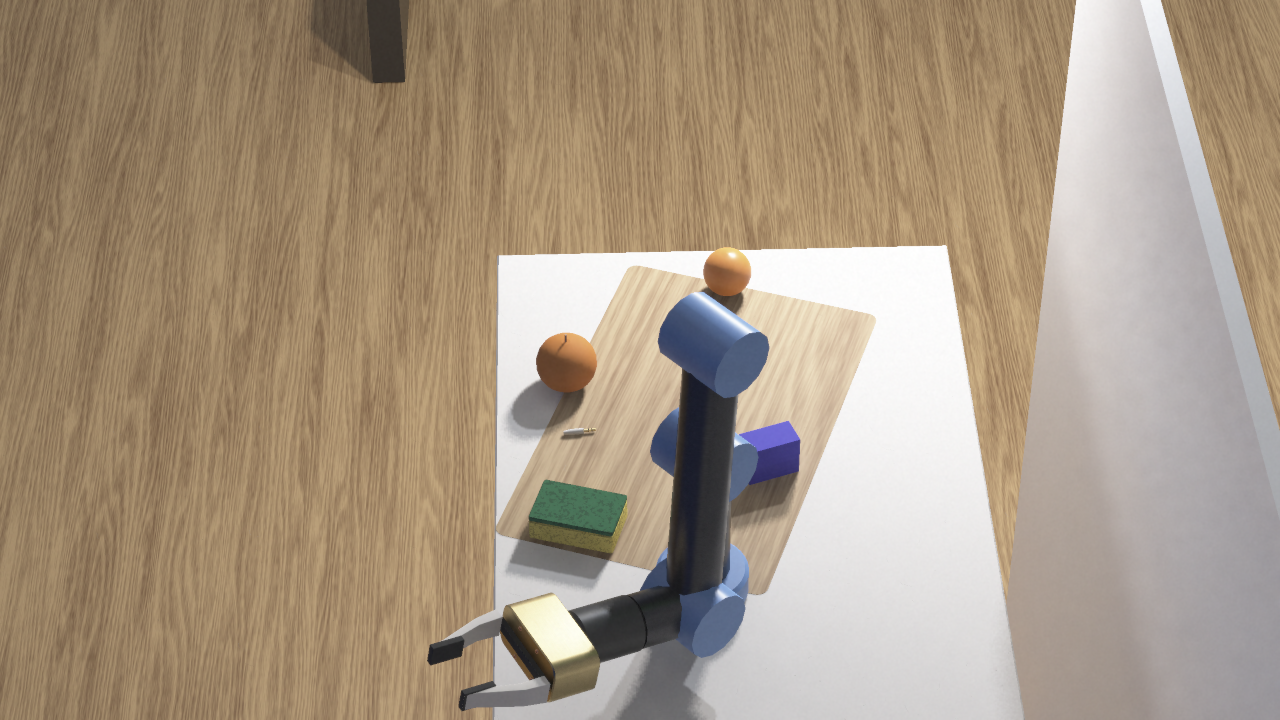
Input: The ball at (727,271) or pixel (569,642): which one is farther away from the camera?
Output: the ball at (727,271)
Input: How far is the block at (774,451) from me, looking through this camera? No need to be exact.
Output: 319 centimeters
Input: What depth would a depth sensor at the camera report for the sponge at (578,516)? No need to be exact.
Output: 313 centimeters
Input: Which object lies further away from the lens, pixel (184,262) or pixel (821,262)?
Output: pixel (184,262)
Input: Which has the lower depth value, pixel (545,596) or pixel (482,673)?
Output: pixel (545,596)
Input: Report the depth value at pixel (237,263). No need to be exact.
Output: 484 centimeters
